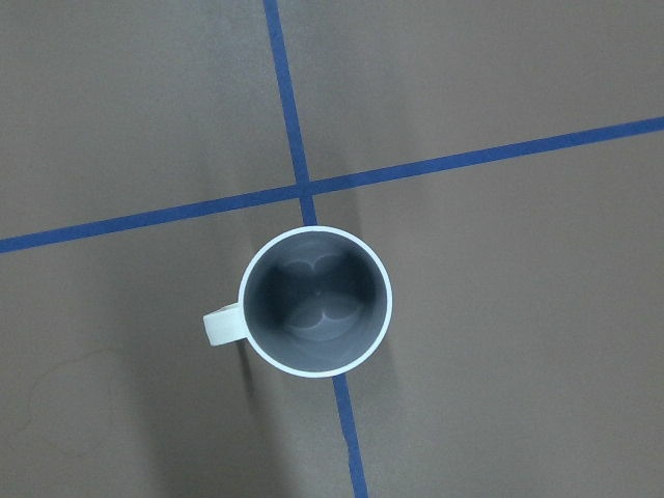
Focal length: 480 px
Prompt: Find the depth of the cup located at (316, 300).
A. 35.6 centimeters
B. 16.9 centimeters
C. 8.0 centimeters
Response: A

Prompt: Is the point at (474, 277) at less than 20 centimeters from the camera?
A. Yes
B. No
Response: B

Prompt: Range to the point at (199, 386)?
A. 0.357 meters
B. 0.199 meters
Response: A

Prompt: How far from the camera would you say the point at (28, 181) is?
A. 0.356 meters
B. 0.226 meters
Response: A

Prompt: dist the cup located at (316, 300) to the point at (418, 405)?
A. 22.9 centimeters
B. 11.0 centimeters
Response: B

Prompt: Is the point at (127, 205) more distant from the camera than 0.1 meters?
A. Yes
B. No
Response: A

